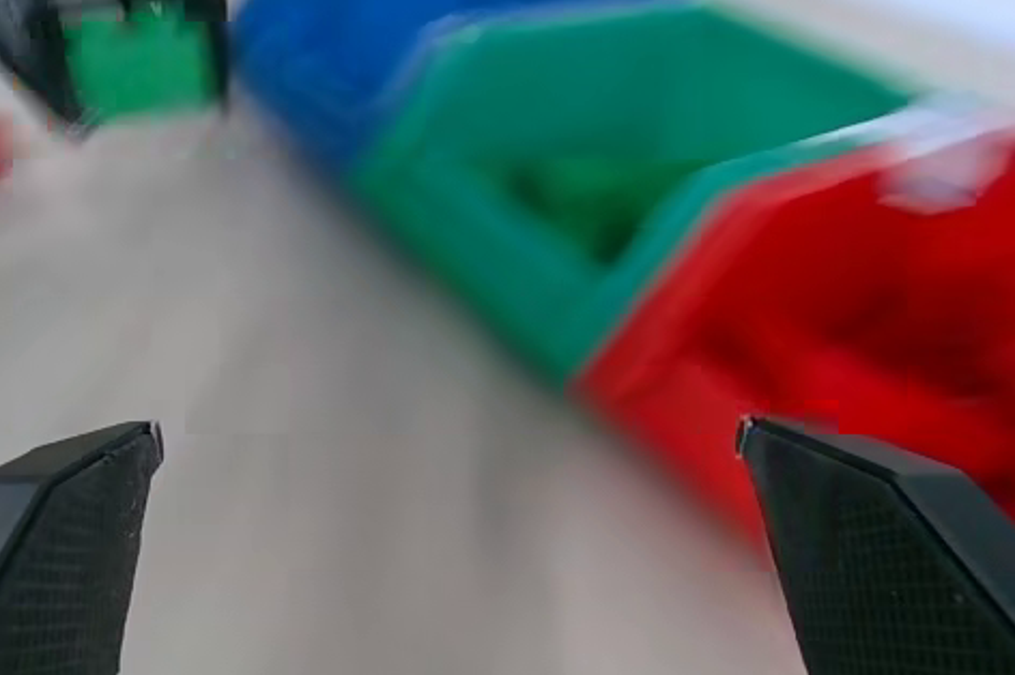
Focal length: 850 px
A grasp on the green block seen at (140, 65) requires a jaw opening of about 2.4 centimetres.
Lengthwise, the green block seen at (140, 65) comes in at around 3.4 centimetres.
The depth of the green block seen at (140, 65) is 21.2 centimetres.
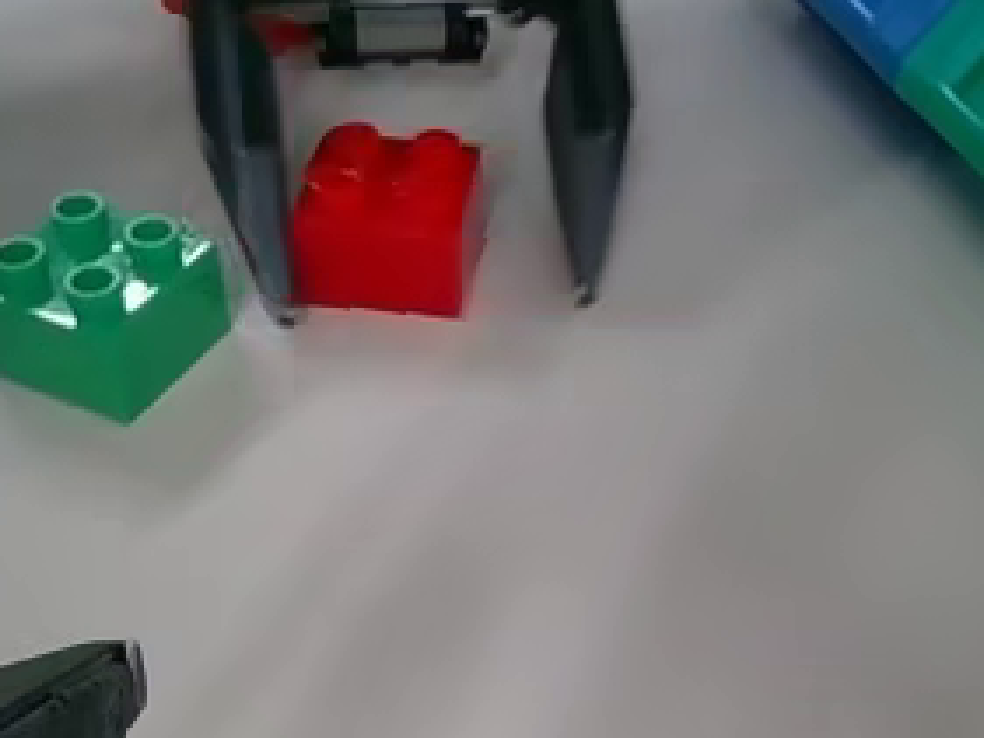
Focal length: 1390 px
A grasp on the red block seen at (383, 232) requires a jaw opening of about 3.4 centimetres.
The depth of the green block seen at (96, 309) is 22.7 centimetres.
